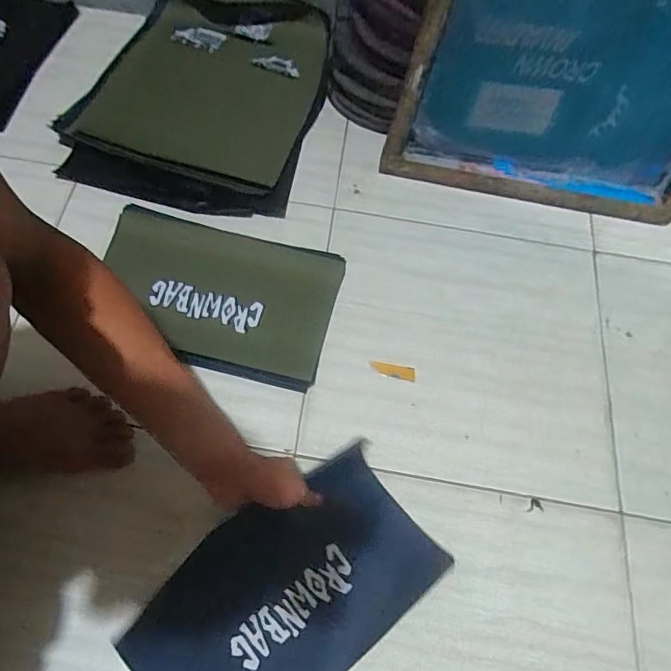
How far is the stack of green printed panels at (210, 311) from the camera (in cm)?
67.8
